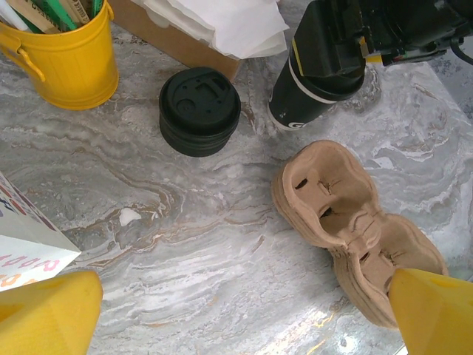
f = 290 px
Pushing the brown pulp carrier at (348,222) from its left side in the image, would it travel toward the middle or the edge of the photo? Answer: The edge
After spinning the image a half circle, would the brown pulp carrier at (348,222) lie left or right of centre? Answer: Left
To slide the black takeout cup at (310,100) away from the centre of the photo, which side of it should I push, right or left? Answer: Left
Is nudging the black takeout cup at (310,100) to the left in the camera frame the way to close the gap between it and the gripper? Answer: Yes
